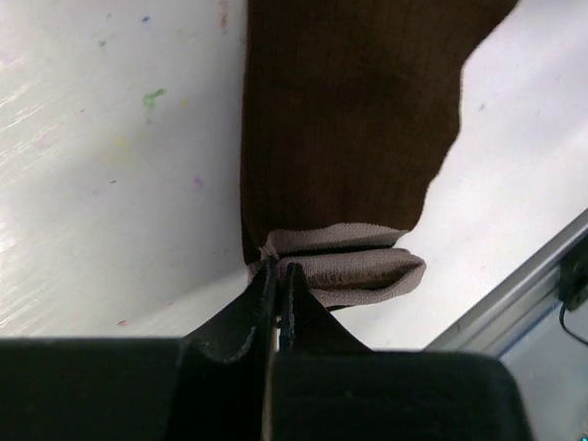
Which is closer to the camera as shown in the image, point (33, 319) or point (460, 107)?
point (33, 319)

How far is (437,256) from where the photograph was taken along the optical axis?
21.6 centimetres

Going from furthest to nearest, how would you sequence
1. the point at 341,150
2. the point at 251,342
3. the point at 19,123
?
1. the point at 341,150
2. the point at 19,123
3. the point at 251,342

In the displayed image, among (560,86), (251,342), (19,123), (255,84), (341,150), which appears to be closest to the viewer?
(251,342)

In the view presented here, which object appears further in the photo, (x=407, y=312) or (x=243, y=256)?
(x=407, y=312)

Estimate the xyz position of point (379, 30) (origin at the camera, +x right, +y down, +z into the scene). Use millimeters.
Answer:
(28, -63, 131)

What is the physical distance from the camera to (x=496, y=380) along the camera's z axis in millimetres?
32

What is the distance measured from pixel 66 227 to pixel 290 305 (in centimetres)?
7.3

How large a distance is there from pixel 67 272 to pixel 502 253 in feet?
0.79

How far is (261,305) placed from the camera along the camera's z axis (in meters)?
0.10

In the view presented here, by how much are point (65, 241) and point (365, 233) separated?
0.11 metres

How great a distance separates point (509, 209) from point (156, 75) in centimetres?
20.6

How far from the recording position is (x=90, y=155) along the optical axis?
11.3cm

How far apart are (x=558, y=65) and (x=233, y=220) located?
178mm

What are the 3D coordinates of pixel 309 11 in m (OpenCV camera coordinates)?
(0.005, -0.064, 0.121)

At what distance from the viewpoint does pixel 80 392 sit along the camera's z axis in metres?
0.03

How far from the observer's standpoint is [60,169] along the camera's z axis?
0.11 m

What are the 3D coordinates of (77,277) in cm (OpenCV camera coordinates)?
(-6.9, 1.8, 12.7)

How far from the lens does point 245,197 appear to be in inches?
5.50

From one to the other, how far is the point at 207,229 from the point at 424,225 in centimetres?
11.2

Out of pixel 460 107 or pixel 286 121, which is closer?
pixel 286 121

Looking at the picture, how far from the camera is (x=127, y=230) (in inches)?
5.04

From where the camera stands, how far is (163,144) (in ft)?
0.40
